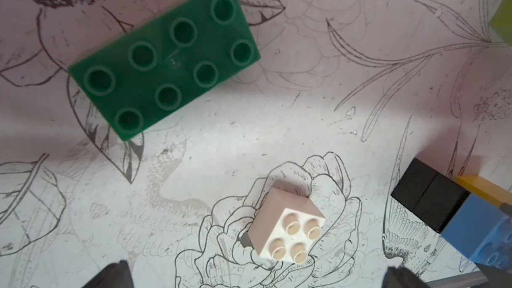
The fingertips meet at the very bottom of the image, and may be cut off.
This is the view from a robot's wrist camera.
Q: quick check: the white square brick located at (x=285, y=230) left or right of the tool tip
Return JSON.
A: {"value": "right"}
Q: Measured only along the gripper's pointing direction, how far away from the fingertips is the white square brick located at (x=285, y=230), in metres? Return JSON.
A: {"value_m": 0.049}
